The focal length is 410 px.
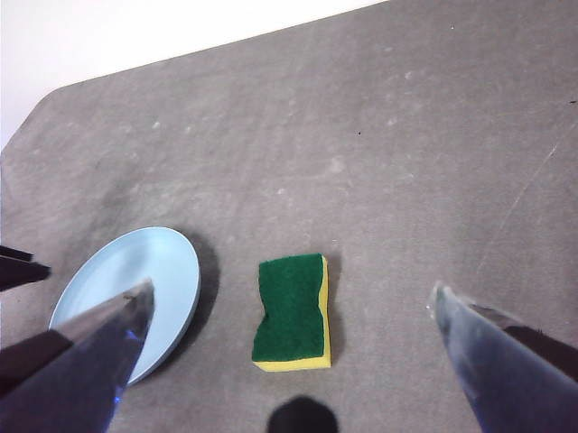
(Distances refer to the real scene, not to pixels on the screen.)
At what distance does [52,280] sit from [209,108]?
0.345 meters

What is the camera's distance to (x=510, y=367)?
8.5cm

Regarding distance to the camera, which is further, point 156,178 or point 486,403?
point 156,178

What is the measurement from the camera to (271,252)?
456 mm

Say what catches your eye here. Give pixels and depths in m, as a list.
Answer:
- cloth (293, 311): 0.367 m
- plate (167, 257): 0.498 m

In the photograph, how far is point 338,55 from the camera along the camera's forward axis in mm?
621

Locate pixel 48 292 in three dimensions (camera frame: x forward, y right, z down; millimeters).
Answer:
(557, -337, 106)

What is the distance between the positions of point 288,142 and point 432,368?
336 mm

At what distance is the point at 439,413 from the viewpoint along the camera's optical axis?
31.1 cm

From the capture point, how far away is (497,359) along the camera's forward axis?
8.9cm

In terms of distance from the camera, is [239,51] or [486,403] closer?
[486,403]

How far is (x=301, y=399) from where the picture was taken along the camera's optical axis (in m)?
0.355

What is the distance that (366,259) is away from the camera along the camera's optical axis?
0.407m

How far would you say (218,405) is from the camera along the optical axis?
0.380 meters

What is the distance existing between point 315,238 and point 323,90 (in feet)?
0.818

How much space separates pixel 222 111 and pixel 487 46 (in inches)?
15.15

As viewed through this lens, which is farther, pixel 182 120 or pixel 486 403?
pixel 182 120

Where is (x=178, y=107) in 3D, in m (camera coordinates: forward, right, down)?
(0.709, -0.205, -0.187)
